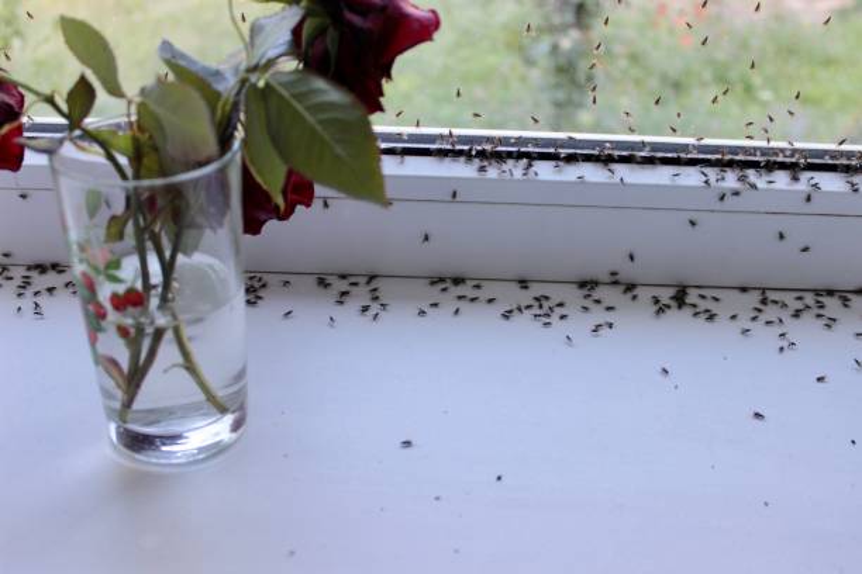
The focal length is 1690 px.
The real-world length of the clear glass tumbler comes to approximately 5.3 inches.
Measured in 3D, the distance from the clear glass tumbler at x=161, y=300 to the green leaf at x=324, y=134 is 4.3 inches.
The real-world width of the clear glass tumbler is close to 2.4 inches.
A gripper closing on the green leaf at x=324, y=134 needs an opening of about 1.3 inches.
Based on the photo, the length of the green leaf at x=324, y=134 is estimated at 2.3 inches.
